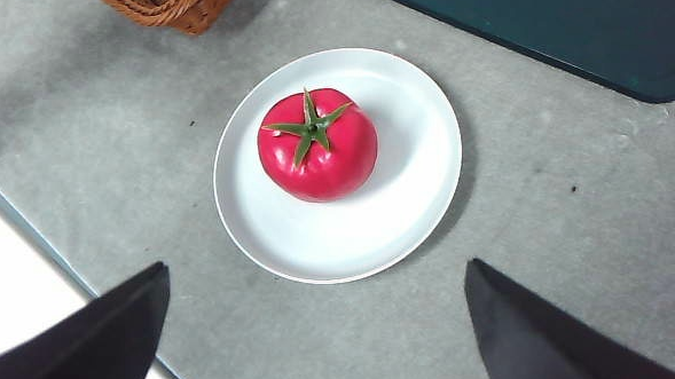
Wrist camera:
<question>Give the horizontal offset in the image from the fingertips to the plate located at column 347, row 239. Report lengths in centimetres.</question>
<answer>2.1 right</answer>
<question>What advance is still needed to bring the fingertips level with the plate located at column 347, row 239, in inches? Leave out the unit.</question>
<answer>8.3</answer>
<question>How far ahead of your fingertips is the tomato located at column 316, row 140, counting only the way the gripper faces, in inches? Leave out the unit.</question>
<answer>8.1</answer>
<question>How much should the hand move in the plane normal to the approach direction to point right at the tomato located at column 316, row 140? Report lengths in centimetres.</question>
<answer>0.1 left and 3.9 down</answer>
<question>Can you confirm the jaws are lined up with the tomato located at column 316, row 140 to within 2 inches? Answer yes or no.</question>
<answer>yes</answer>
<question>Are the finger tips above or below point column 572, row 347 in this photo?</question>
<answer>above</answer>
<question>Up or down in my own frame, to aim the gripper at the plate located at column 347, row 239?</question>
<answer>down</answer>
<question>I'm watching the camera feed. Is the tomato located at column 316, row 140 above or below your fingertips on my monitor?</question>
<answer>above</answer>
